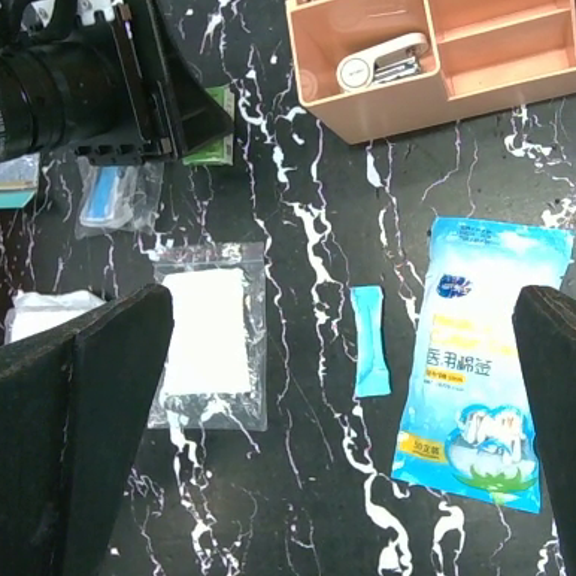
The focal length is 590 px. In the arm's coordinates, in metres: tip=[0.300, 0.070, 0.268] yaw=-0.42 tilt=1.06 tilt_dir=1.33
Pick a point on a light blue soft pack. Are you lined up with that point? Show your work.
Light blue soft pack: at (467, 432)
Spot straight below the gripper: (464, 310)
Offset right in the picture: about 0.000 m
Offset up in the picture: about -0.076 m
Picture right, in the arm's axes = (cos(yaw), sin(yaw)) = (cos(-0.42), sin(-0.42)) = (0.913, -0.408)
Picture up, in the arm's axes = (-sin(yaw), cos(yaw)) = (0.408, 0.913)
Move = offset right * picture right + offset up * picture up = 0.000 * (0.913, -0.408) + (-0.076) * (0.408, 0.913) = (-0.031, -0.069) m
Goal = tip + move = (0.300, 0.070) + (-0.031, -0.069) = (0.269, 0.001) m
Distance to move = sqrt((-0.031)^2 + (-0.069)^2) = 0.076 m
Lined up (within 0.02 m)? 0.076 >= 0.02, so no
